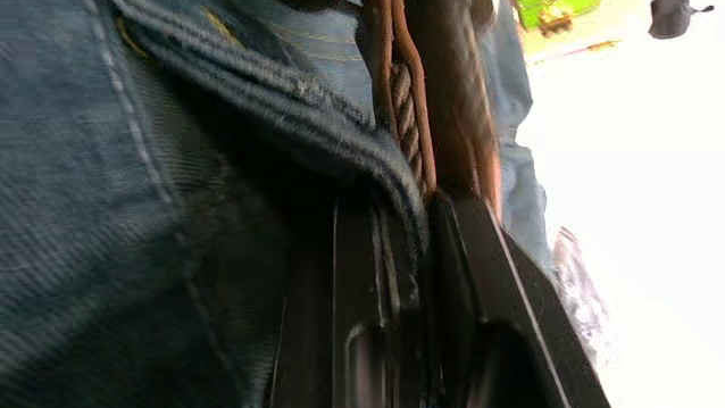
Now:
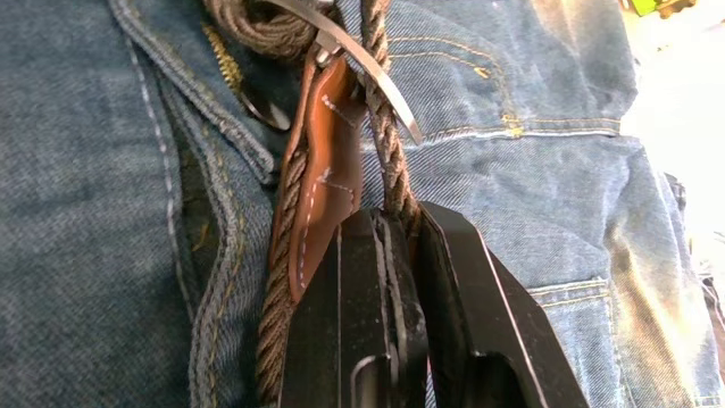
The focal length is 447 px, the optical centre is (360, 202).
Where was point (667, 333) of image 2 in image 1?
hidden
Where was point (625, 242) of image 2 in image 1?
hidden
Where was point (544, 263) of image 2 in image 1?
hidden
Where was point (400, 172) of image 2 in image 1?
moved
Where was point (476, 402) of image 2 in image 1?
on the gripper
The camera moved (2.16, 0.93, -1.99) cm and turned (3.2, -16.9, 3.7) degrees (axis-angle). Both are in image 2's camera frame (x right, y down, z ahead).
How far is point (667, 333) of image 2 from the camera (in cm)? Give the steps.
In image 1: hidden, so can't triangulate
Depth ≈ 28.4 cm
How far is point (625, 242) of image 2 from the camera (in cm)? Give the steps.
In image 1: hidden, so can't triangulate
Depth ≈ 28.9 cm
